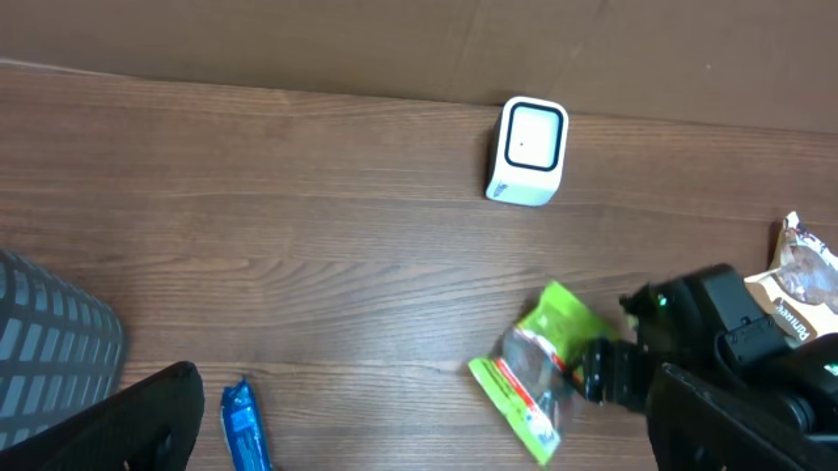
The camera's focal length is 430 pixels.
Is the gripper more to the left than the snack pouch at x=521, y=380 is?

yep

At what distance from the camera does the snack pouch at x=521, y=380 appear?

~501 mm

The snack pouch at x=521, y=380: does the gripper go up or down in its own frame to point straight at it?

down

